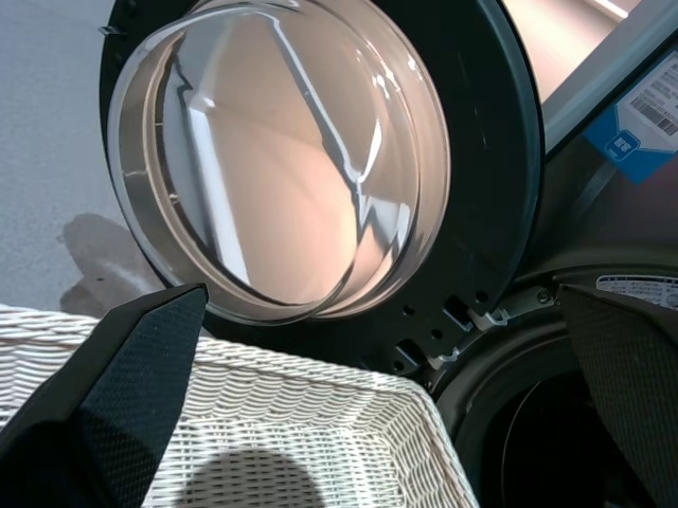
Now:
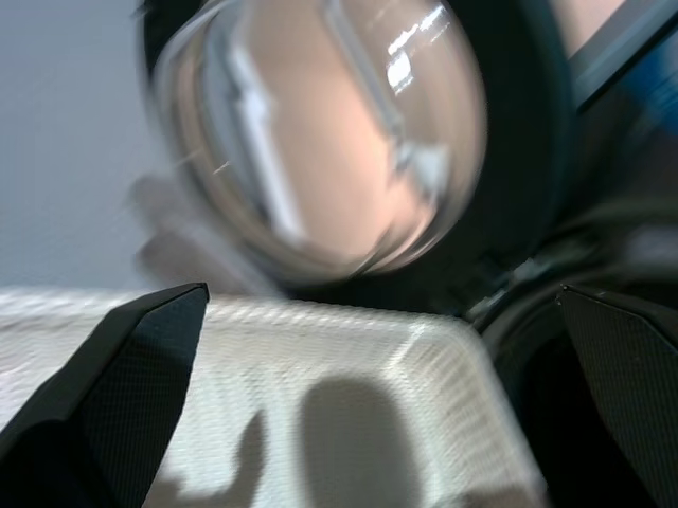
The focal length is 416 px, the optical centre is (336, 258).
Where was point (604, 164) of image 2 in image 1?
[561, 216]
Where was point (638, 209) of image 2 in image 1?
[597, 259]
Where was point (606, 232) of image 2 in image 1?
[566, 283]
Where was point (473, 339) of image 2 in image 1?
[428, 399]
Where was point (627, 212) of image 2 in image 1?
[586, 262]
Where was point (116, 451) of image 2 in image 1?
on the gripper
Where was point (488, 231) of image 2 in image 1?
[452, 277]
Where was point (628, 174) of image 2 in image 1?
[586, 225]
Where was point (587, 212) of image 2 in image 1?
[546, 263]
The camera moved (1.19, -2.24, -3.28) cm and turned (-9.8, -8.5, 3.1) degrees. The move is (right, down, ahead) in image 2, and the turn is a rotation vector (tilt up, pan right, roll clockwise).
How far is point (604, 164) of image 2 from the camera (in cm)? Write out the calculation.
Match in image 1: (561, 216)
Lens distortion: small
Without the rotation = (561, 216) rotated by (9.8, 8.5, -3.1) degrees = (654, 118)
Shift in x = 654 - 604 = 50 px
Pixels from centre = 654 - 336 = 318 px
Depth = (focal length × move right - pixels from centre × move ahead) / shift = (416 × 1.19 - 318 × (-3.28)) / 50 = (495.04 - (-1043.04)) / 50 = 1538.08 / 50 = 30.8 cm
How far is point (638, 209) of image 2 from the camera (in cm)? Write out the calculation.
Match in image 1: (597, 259)
Lens distortion: small
Without the rotation = (597, 259) rotated by (9.8, 8.5, -3.1) degrees = (696, 165)
Shift in x = 696 - 638 = 58 px
Pixels from centre = 696 - 336 = 360 px
Depth = (focal length × move right - pixels from centre × move ahead) / shift = (416 × 1.19 - 360 × (-3.28)) / 58 = (495.04 - (-1180.8)) / 58 = 1675.84 / 58 = 28.9 cm
